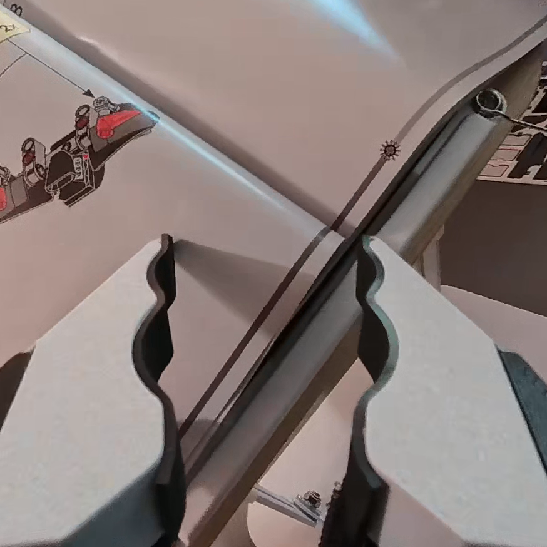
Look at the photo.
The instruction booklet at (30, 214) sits 15.4 centimeters from the camera.
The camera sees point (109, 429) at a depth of 7.5 centimeters.
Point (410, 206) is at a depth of 17.7 centimeters.
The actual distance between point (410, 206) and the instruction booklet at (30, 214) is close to 12.4 centimeters.
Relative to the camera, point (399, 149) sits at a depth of 16.1 centimeters.
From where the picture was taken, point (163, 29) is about 18.6 centimeters away.
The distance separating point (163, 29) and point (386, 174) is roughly 9.8 centimeters.
